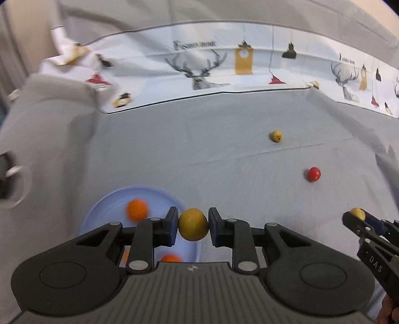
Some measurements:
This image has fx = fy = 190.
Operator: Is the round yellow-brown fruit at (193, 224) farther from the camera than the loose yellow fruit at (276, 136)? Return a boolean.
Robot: False
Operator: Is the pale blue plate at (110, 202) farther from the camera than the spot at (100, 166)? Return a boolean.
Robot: False
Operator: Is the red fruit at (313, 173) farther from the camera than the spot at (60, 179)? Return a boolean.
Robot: True
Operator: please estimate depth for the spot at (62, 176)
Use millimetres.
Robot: Approx. 264 mm
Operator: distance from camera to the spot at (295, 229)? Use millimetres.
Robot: Approx. 289 mm
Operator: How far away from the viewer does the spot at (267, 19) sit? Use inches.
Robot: Approx. 15.9 in
